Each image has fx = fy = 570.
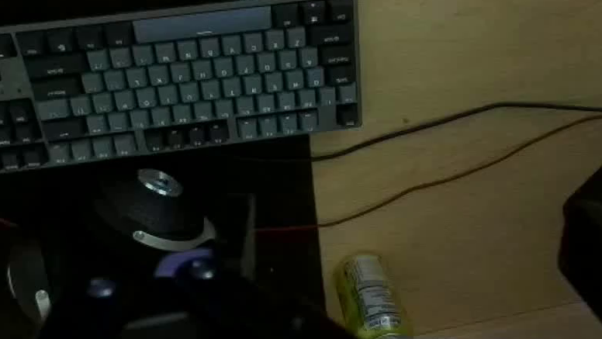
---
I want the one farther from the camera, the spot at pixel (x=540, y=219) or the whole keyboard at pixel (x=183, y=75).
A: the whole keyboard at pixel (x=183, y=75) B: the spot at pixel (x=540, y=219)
B
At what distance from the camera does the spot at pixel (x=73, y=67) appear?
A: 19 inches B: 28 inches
A
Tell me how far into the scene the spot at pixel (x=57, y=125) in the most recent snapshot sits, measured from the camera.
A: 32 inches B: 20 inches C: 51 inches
B
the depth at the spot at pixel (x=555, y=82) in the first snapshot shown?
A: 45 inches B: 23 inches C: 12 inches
B
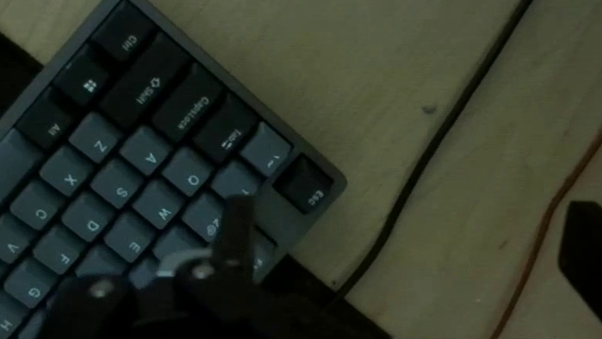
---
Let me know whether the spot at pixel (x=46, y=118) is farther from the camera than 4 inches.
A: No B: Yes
B
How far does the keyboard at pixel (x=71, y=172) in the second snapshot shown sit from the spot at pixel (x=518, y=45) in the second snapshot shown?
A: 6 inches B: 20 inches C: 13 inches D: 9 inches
D
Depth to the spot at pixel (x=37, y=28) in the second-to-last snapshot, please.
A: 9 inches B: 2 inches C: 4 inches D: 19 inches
D
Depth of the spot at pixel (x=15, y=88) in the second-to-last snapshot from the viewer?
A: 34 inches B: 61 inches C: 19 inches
C
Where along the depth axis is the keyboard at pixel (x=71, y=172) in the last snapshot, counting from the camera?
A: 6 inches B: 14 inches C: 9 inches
C
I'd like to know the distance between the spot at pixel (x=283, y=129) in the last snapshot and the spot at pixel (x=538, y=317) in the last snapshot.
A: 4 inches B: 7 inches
B
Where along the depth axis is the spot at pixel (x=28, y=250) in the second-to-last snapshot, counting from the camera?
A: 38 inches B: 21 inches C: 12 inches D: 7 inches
B
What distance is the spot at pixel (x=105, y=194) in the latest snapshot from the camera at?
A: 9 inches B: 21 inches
A
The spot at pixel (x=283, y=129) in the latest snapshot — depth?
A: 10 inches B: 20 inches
A
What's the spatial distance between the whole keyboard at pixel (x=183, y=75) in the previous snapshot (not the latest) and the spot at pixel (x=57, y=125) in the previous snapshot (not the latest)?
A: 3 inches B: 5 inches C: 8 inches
B
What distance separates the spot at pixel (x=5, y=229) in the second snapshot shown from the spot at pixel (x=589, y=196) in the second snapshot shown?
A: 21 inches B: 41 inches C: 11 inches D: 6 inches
C
